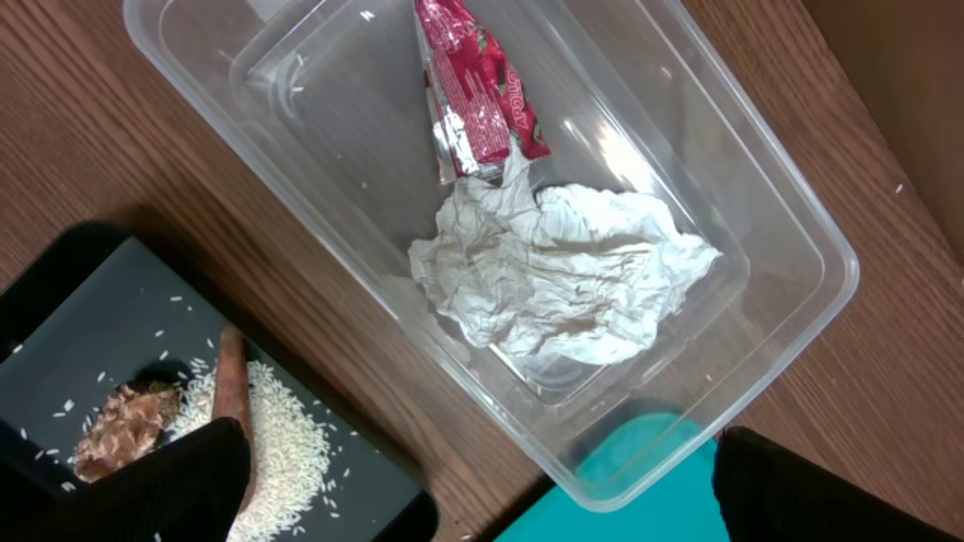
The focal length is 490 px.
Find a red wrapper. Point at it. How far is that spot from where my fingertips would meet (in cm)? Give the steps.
Where the fingertips would meet: pixel (480, 446), depth ≈ 9.5 cm
Red wrapper: pixel (479, 107), depth ≈ 27.1 cm
Forward = object depth - fingertip depth = 27.1 - 9.5 = 17.6 cm
Right of the fingertips ≈ -0.2 cm
Down from the fingertips ≈ -12.6 cm
Straight-line distance = √(forward² + right² + down²) = √(17.6² + (-0.2)² + (-12.6)²) = 21.6 cm
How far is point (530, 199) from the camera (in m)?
0.287
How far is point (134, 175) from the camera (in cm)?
29.0
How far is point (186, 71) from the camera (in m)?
0.200
